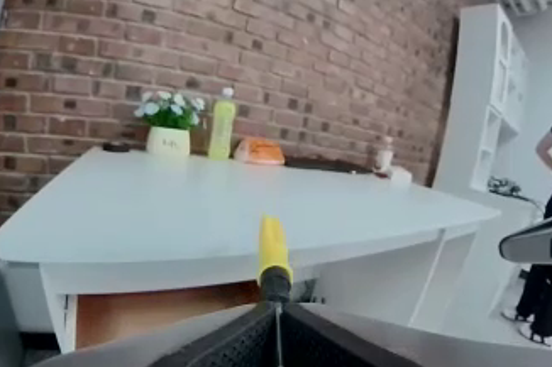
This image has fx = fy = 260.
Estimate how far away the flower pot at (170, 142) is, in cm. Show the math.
Actual size ~ 11.3 cm
Edges: (147, 139), (188, 144)
Apparent size = sqrt((188 - 147)**2 + (144 - 139)**2) = 41 px
Distance = focal length * actual size / apparent size = 260 * 11.3 / 41 = 71.7 cm
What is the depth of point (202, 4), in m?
0.70
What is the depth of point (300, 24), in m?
0.87
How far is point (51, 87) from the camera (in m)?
0.56
